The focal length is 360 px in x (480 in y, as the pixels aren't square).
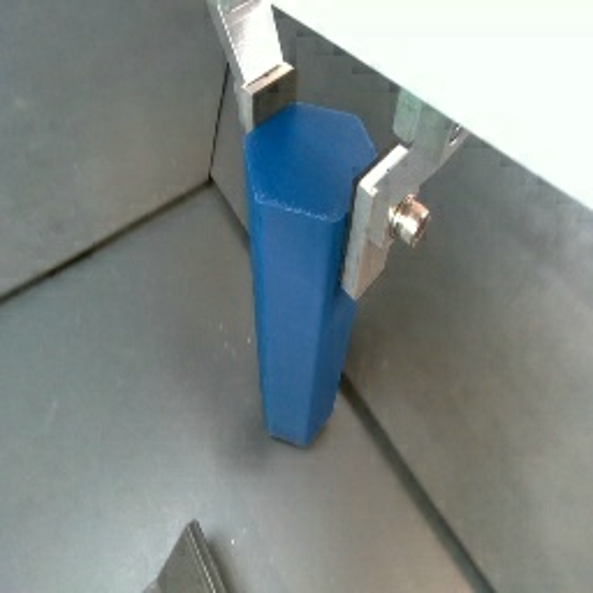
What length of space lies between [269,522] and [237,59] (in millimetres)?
191

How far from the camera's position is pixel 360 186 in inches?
4.31

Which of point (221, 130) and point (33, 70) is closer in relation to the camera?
point (33, 70)

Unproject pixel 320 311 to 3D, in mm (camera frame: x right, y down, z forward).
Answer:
(13, 4, 148)

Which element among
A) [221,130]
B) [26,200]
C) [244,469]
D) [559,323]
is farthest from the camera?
[221,130]

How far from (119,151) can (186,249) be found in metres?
0.083

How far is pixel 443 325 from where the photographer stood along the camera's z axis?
223mm

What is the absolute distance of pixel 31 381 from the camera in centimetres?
25.8

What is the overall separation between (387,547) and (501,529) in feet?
0.207

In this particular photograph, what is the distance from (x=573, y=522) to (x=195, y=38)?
0.378 m

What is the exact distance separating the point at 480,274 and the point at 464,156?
0.056 m

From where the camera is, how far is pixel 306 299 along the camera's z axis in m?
0.146

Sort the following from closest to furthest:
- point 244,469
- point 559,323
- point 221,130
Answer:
point 559,323
point 244,469
point 221,130

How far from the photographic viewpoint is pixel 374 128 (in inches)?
10.08

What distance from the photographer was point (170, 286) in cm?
29.9

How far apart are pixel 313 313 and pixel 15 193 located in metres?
0.265

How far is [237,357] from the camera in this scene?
27.1 cm

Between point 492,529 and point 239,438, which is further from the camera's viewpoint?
point 239,438

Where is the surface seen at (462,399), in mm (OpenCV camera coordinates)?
(102, 45, 214)

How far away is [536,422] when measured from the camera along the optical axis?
19.4cm

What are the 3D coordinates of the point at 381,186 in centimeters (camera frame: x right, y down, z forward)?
(2.7, -2.5, 10.7)

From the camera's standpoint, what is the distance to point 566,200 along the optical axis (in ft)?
0.636

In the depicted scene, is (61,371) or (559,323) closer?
(559,323)
